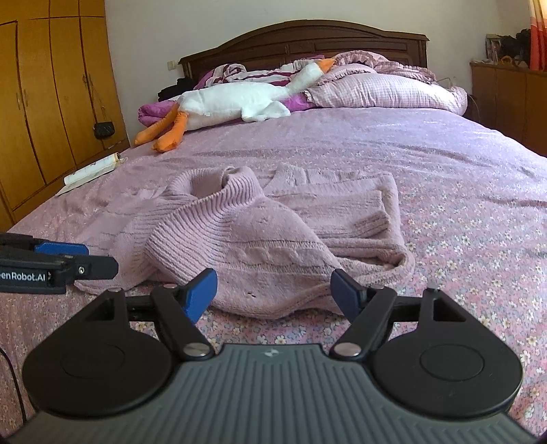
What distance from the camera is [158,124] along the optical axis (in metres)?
1.160

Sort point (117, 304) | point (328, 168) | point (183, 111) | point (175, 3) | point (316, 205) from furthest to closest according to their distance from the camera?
point (175, 3), point (183, 111), point (328, 168), point (316, 205), point (117, 304)

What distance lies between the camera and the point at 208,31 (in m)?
1.782

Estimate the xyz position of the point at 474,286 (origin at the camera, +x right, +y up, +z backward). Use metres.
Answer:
(0.174, -0.062, -0.163)

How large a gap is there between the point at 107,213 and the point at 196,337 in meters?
0.393

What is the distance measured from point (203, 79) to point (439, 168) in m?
1.976

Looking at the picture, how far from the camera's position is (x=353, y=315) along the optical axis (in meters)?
0.096

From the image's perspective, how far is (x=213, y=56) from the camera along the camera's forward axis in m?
1.850

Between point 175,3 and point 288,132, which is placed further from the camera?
point 175,3

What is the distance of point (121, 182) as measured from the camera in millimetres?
598

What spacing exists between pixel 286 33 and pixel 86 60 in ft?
6.371

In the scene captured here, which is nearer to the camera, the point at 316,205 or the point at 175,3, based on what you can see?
the point at 316,205

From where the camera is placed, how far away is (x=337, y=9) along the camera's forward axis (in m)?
1.524

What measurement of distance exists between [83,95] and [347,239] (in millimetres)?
2669

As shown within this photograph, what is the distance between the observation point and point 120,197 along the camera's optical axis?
1.351 ft

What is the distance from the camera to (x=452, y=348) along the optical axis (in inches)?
1.85

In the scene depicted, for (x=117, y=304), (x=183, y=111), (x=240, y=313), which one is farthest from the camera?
(x=183, y=111)

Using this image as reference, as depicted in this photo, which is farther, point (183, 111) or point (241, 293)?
point (183, 111)

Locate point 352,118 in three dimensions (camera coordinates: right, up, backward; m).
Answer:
(0.299, 0.359, -0.876)

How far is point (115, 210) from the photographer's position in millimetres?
365

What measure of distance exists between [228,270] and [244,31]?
2.217 m

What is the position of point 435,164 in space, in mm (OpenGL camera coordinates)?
(296, 90, -391)

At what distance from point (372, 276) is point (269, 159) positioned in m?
0.362
